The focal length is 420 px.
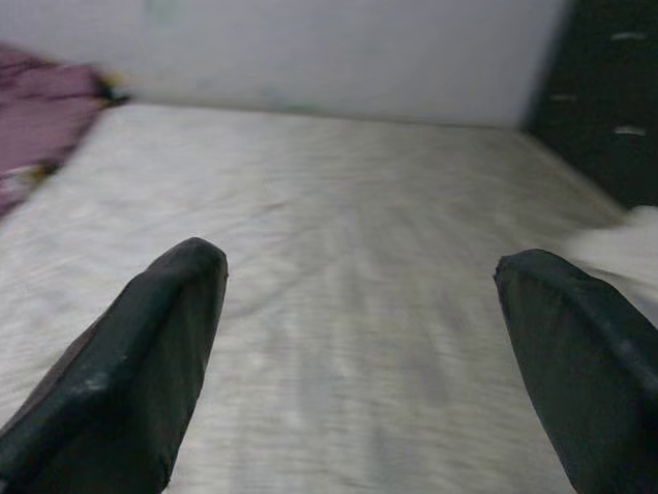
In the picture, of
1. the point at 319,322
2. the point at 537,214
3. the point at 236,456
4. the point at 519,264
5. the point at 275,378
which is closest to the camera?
the point at 519,264

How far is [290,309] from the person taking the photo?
2.027 feet

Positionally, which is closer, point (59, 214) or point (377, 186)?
point (59, 214)

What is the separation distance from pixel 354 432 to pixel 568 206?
31.37 inches

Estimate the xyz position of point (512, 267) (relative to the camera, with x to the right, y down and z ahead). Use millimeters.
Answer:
(43, 5, 98)

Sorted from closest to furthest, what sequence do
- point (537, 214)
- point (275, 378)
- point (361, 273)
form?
point (275, 378) < point (361, 273) < point (537, 214)

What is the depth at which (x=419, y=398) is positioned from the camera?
1.699 ft

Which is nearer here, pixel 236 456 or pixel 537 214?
pixel 236 456

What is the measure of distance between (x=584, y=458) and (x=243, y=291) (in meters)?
0.591

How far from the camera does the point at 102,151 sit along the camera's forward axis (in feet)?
3.138

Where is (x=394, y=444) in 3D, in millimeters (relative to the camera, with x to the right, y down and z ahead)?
(72, 217, 465)

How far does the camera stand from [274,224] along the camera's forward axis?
0.795 meters

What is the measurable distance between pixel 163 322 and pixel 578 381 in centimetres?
6.9

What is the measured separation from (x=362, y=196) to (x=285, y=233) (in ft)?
0.740

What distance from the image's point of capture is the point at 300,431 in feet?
1.526

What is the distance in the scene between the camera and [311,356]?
0.551 m

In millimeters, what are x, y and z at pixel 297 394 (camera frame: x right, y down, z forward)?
(-37, 174, 502)

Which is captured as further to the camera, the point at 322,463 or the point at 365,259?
the point at 365,259

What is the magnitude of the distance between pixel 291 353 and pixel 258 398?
0.076 metres

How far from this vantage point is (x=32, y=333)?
536mm

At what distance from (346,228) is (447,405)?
388 mm

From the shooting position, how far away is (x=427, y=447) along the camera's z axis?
0.467 meters

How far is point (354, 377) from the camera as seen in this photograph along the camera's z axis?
531 millimetres
